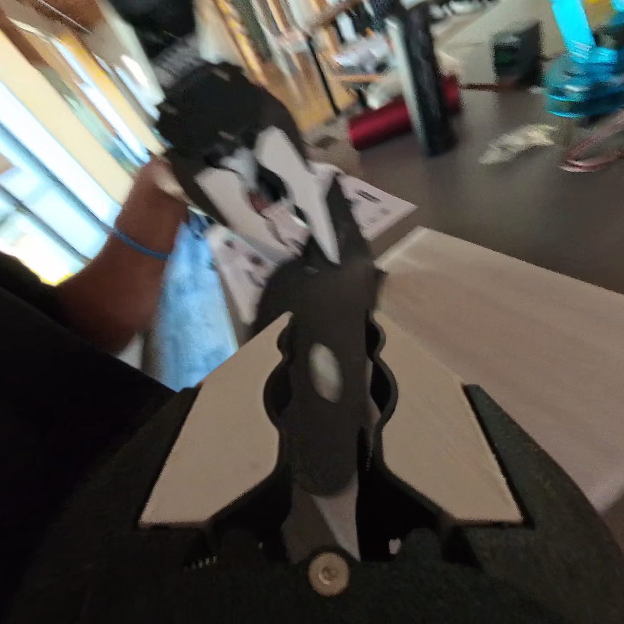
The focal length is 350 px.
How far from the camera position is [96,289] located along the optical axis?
395mm

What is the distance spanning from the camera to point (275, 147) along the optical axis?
0.854 feet

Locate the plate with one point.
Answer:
(322, 429)

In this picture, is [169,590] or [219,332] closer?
[169,590]

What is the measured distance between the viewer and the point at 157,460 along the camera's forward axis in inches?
2.85

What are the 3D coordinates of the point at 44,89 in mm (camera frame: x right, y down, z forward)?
(-2683, -2196, 3995)

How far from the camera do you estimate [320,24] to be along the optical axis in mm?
3720

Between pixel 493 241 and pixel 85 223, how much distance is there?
4.919m

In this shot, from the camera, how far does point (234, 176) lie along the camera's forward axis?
0.847 ft

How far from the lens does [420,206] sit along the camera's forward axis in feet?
1.609

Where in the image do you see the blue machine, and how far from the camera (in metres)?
(594, 81), 0.356 metres

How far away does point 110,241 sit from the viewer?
388mm

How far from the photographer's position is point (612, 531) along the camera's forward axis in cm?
16.8

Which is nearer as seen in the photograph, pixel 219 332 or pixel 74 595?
pixel 74 595

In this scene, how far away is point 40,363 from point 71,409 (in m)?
0.043

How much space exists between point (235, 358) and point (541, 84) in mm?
707

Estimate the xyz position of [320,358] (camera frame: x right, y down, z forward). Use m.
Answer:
(0.006, 0.034, 0.244)

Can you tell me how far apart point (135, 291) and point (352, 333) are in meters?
0.257

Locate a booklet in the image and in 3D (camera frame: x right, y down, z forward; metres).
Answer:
(376, 207), at (0.099, -0.152, 0.542)
